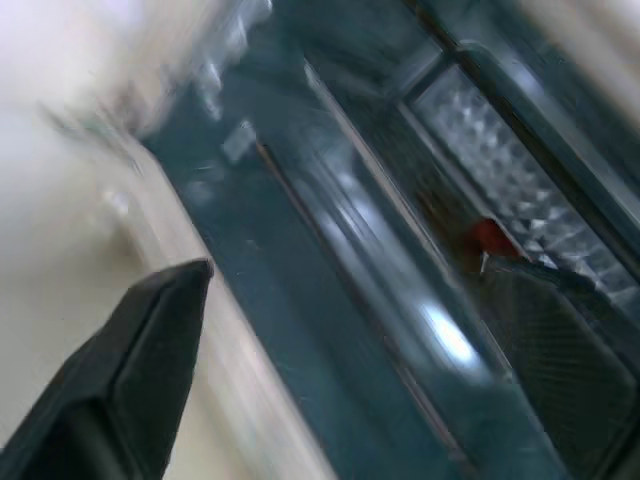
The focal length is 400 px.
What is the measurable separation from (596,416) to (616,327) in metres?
0.015

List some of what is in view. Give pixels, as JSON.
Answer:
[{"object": "sausage tray", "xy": [511, 191]}]

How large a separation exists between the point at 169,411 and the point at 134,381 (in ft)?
0.042

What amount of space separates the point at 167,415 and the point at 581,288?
0.081 m

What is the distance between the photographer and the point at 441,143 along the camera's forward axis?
298 mm

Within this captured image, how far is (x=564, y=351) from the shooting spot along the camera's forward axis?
2.72 inches

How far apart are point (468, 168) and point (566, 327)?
9.60 inches

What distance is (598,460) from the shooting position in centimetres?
6.3

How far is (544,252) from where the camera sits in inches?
10.75

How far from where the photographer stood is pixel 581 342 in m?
0.065

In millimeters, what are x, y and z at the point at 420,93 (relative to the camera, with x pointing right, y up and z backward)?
(80, 111, -299)

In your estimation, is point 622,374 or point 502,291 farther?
point 502,291

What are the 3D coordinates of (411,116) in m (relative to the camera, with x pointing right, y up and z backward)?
(0.074, 0.094, -0.302)

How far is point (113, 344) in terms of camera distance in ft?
0.214

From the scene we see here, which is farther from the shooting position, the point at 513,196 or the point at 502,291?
the point at 513,196

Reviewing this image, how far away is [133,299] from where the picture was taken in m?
0.077

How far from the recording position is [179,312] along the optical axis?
7.4 cm

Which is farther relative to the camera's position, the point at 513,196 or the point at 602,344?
the point at 513,196
